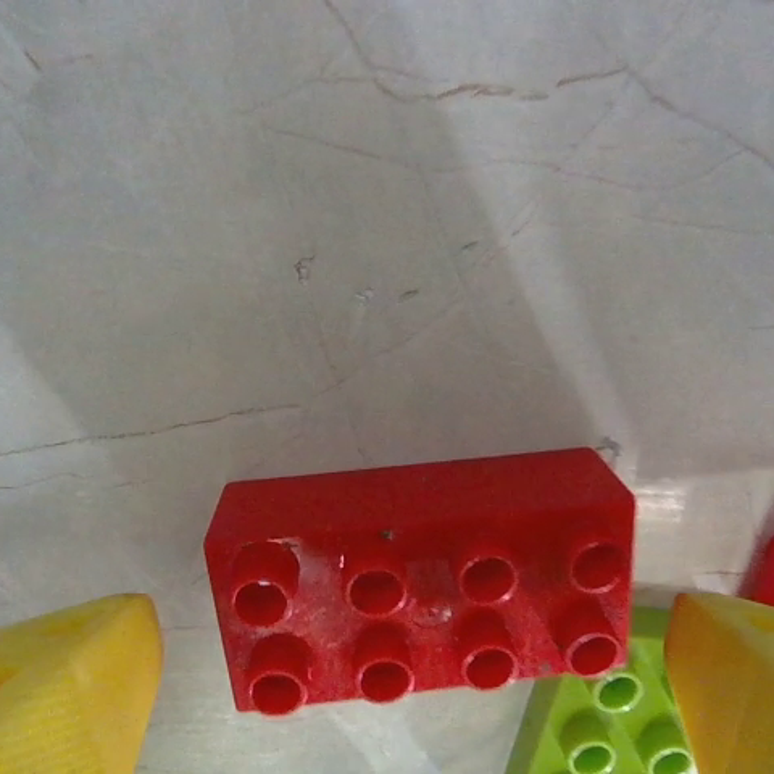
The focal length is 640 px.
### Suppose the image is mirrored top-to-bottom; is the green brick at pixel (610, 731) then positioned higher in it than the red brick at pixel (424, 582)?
yes

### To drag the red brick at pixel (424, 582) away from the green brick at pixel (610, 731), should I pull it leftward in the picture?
yes

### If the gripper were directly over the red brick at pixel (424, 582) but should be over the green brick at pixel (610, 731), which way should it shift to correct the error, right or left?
right

